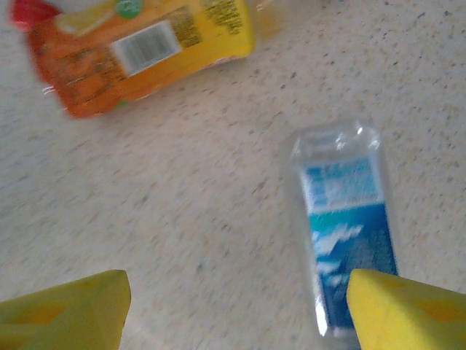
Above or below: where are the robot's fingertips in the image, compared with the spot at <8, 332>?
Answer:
above
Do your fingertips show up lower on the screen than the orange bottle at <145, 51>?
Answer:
yes
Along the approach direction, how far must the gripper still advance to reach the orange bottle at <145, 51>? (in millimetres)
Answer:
107 millimetres
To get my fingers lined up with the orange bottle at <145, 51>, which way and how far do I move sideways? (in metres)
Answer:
left by 0.052 metres
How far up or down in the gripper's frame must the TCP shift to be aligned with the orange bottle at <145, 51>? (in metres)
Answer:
up by 0.065 metres
